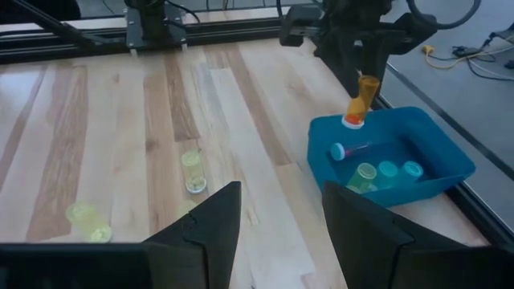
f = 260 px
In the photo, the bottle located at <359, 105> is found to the right of the gripper.
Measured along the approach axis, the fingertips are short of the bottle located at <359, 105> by 204 millimetres.
